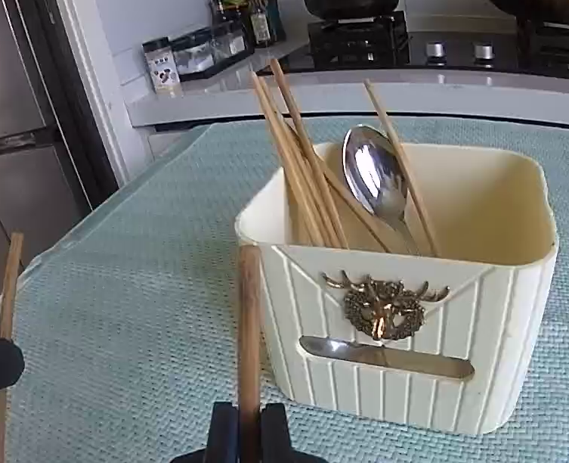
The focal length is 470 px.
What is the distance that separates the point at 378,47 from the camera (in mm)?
881

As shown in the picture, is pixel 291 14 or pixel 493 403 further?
pixel 291 14

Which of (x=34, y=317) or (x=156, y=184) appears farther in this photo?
(x=156, y=184)

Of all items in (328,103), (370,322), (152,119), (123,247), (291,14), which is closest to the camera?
(370,322)

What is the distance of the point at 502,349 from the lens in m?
0.200

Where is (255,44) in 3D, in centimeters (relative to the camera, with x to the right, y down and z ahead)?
(-7.1, -50.4, 117.7)

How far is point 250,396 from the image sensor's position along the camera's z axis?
0.374ft

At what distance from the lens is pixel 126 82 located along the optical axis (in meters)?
0.880

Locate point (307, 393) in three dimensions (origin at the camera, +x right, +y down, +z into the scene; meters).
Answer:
(0.015, 0.100, 0.276)

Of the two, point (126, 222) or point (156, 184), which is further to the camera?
point (156, 184)

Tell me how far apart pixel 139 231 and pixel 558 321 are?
1.471 feet

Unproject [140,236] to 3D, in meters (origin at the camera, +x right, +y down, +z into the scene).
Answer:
(-0.166, 0.004, 0.519)

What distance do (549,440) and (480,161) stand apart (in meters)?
0.178

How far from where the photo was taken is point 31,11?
74.5 cm

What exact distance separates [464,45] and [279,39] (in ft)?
1.778

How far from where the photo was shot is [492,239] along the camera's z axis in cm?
29.1

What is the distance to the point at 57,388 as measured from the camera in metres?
0.330

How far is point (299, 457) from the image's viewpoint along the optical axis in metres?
0.091

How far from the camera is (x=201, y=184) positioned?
61.3 centimetres

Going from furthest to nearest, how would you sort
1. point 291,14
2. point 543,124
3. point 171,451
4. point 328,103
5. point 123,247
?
1. point 291,14
2. point 328,103
3. point 543,124
4. point 123,247
5. point 171,451

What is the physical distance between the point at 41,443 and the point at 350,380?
0.230 metres

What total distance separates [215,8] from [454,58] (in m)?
0.669

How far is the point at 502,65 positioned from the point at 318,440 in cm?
71.1
